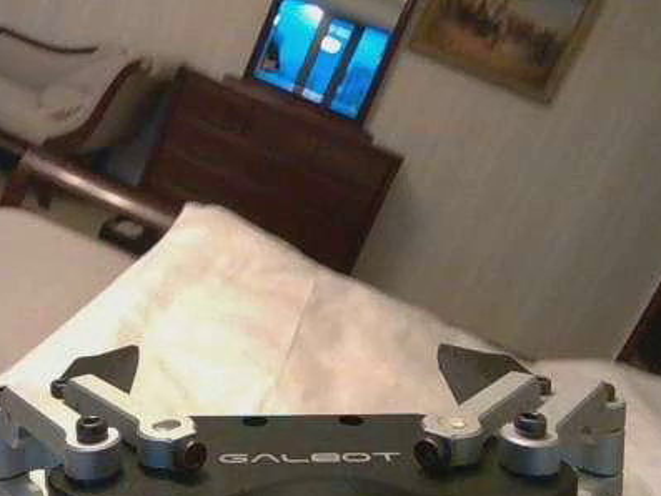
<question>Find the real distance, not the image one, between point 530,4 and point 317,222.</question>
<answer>159 centimeters</answer>
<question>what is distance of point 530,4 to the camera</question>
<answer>343 centimeters</answer>
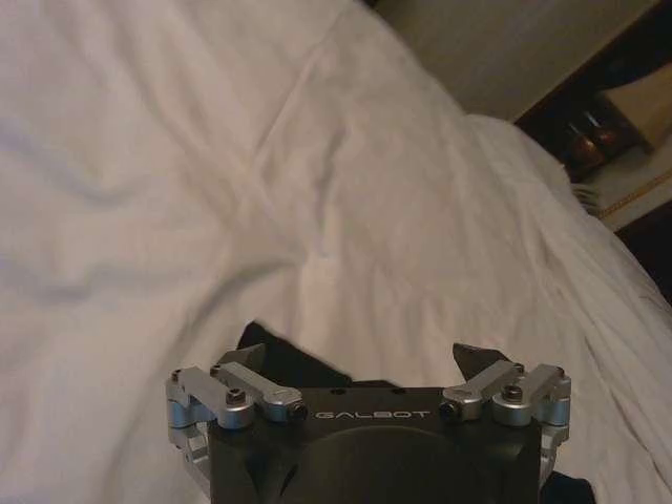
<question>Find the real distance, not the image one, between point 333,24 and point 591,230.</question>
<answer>97 centimeters</answer>
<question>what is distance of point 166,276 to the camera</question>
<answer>27 centimeters</answer>
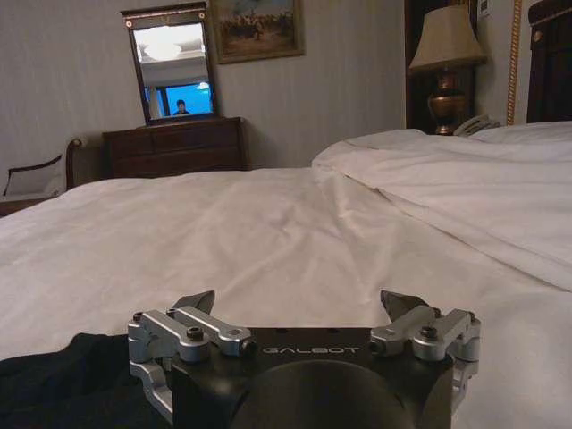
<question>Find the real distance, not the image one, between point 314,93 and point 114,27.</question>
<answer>190 centimeters</answer>
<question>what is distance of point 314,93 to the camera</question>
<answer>333 centimeters</answer>
